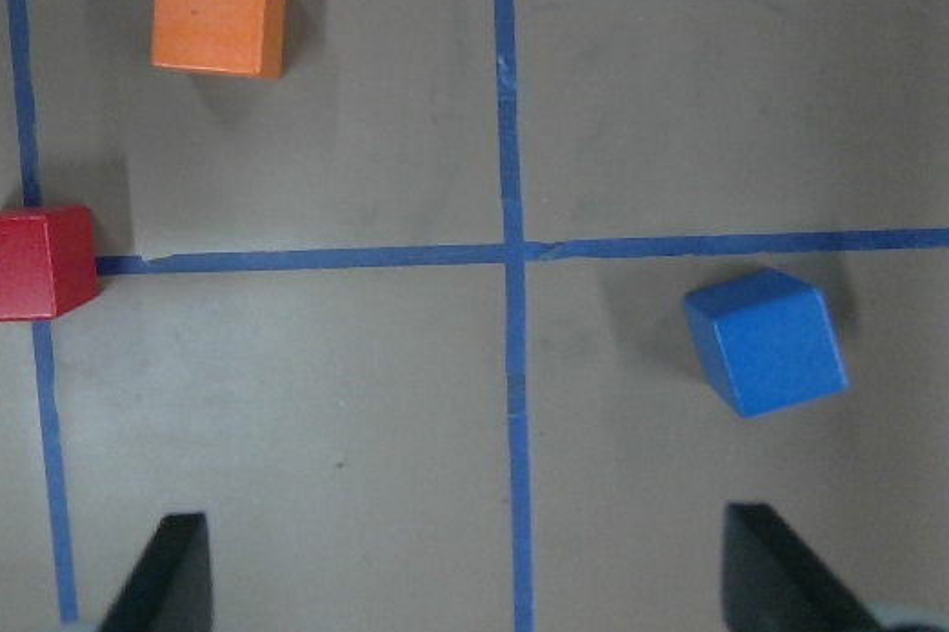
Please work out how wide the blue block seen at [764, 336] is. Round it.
2 in.
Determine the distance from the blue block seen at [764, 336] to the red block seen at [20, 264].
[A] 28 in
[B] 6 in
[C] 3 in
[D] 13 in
D
